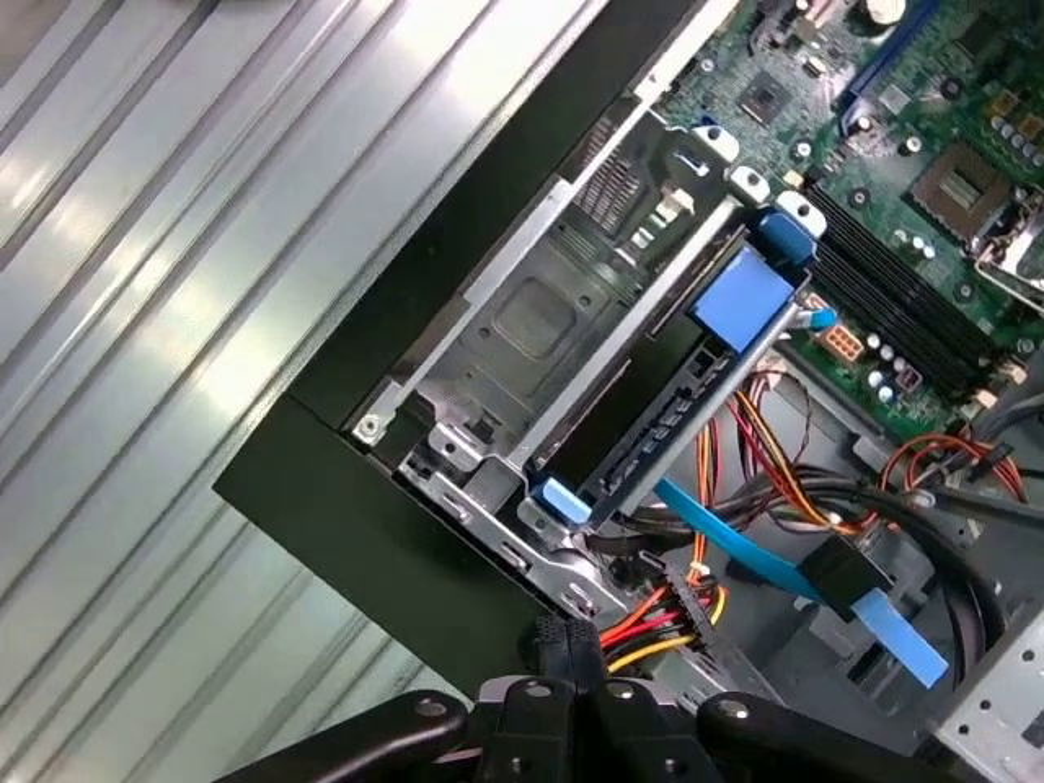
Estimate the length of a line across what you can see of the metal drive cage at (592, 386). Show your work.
Real size ≈ 13.9 cm
Edge pixels: (469, 536), (764, 179)
Size in pixels = √((764 - 469)² + (536 - 179)²) = 463 px
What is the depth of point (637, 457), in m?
0.204
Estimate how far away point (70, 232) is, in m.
0.348
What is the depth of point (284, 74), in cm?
34.8
